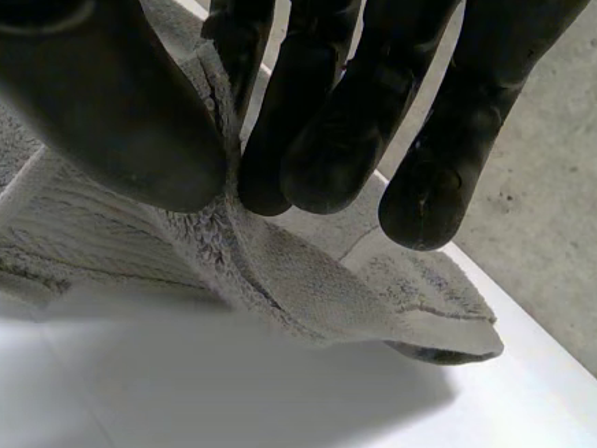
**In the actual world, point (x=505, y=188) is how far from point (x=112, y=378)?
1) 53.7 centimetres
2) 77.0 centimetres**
1

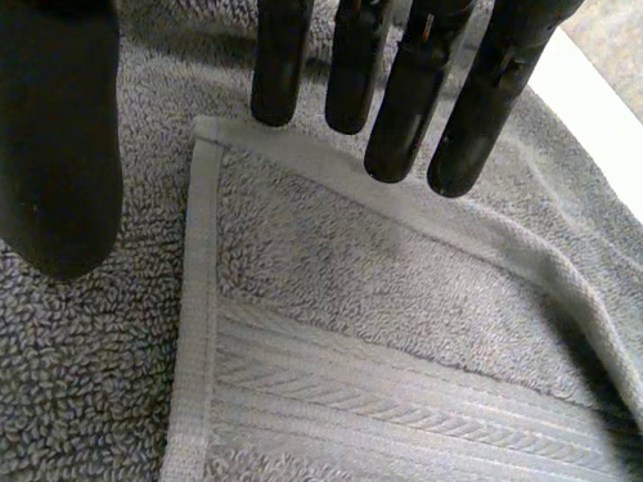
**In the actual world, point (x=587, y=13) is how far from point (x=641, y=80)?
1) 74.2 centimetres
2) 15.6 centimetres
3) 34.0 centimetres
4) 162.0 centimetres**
2

